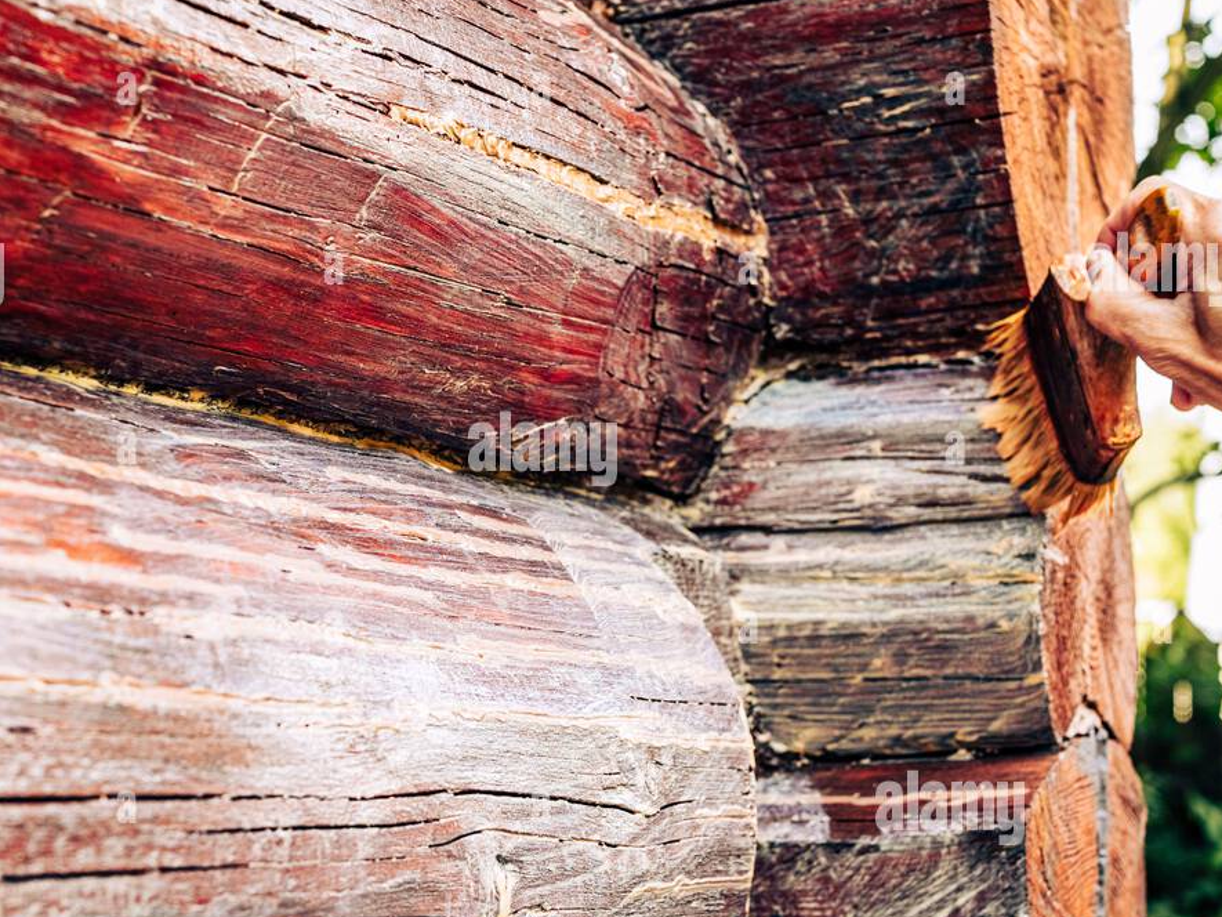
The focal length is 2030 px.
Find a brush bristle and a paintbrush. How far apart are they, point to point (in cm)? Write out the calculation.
Brush bristle: at (1032, 428), depth ≈ 102.5 cm
Paintbrush: at (1069, 383), depth ≈ 100.2 cm
Gap across the image ≈ 2.6 cm
Depth gap = 102.5 - 100.2 = 2.3 cm
Straight-line distance = √(gap across the image² + depth gap²) = √(2.6² + 2.3²) = 3.5 cm
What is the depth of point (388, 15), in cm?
85.7
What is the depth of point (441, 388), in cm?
91.1
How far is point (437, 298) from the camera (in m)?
0.891
